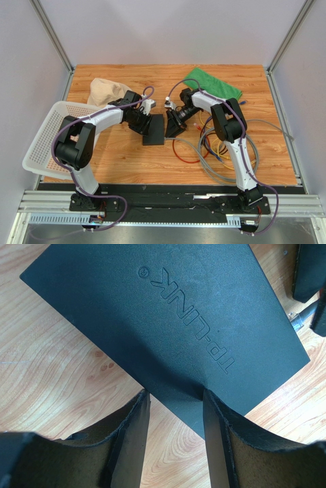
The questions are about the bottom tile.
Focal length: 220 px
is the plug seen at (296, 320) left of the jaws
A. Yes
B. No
B
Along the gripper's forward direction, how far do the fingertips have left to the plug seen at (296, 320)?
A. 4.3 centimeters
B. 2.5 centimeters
A
